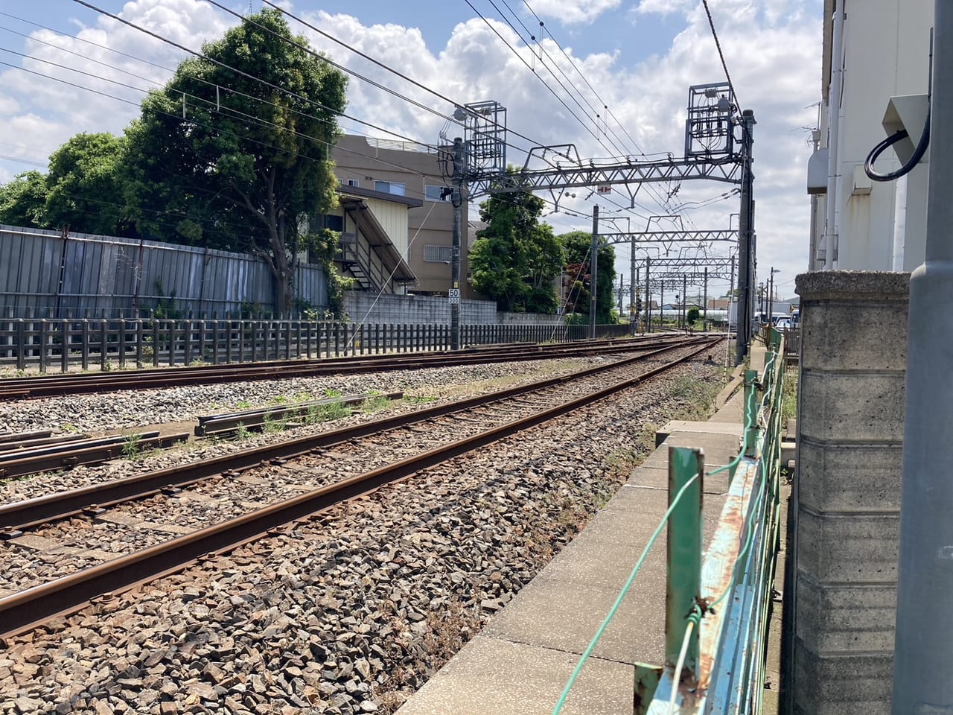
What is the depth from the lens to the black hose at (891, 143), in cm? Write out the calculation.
Edges: (865, 173), (930, 127)
Actual span parallel to the image plane ≈ 30.3 cm
Span in the image = sqrt((930 - 865)^2 + (173 - 127)^2) = 80 px
Focal length ≈ 730 px
Depth = focal length * actual span / span in the image = 730 * 30.3 / 80 = 276.5 cm
